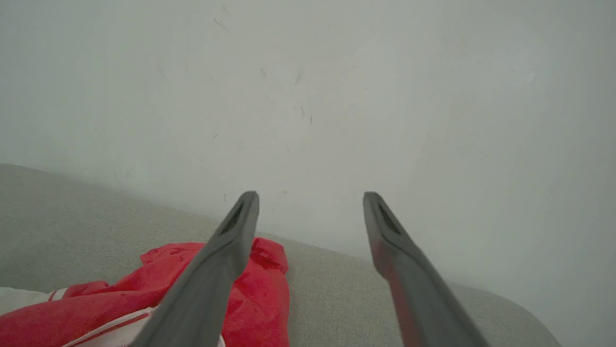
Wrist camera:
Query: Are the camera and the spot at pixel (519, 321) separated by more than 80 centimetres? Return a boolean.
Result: False
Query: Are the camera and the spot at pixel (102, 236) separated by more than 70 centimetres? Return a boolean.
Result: False
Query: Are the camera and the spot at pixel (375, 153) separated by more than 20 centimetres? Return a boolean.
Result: True
